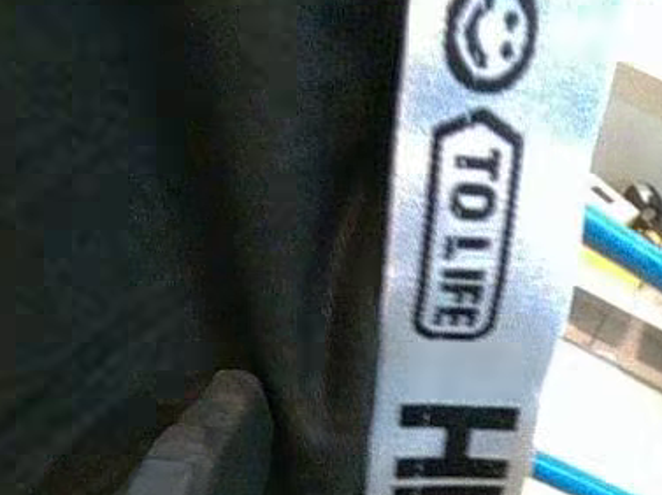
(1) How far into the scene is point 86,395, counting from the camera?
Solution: about 0.109 metres
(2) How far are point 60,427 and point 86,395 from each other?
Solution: about 0.007 metres
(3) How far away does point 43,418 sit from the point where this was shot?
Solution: about 0.111 metres
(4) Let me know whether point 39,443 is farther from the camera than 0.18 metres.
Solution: no
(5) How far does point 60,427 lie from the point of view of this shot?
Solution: about 0.110 metres
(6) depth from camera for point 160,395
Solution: about 0.108 metres
